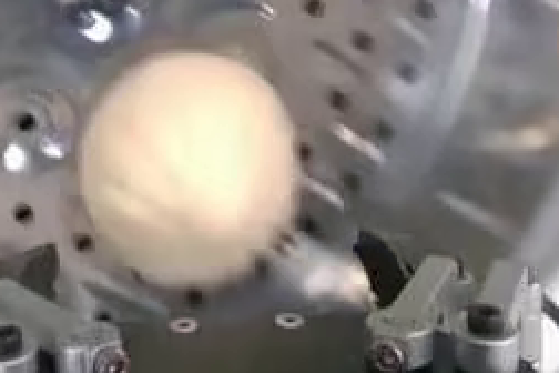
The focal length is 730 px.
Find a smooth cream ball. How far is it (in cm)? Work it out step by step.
Location: (187, 172)
Edges: (189, 52), (189, 287)
Apparent span = 287 - 52 = 235 px
True span ≈ 7.4 cm
Depth = focal length × true span / apparent span = 730 × 7.4 / 235 = 23.0 cm
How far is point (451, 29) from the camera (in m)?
0.257
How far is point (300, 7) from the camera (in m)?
0.258
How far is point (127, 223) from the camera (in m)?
0.215
